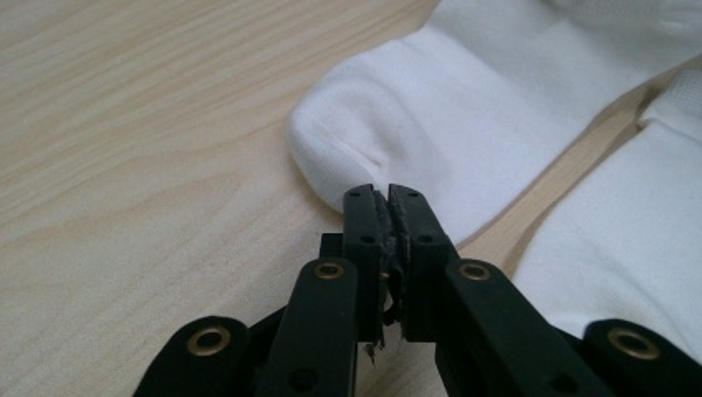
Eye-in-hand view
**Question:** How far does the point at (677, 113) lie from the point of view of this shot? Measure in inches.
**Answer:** About 5.5 inches from the camera.

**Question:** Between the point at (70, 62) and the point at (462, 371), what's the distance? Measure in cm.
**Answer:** Just about 17.4 centimeters.

